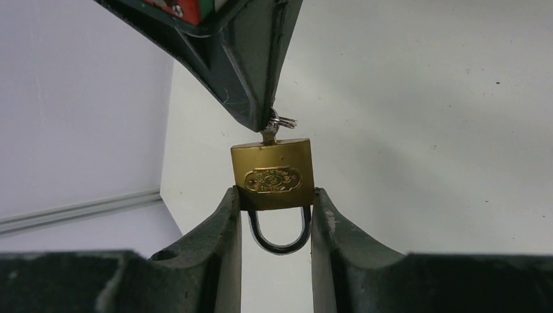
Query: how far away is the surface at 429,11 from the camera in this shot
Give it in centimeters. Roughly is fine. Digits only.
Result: 24
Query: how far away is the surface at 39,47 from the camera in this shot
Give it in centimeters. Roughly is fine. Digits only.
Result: 53
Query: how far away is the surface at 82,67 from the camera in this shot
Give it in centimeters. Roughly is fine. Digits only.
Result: 59
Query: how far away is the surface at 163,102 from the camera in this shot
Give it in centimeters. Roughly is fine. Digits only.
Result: 72
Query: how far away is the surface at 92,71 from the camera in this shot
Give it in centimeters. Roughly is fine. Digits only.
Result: 60
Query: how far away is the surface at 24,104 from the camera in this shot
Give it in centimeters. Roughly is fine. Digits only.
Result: 57
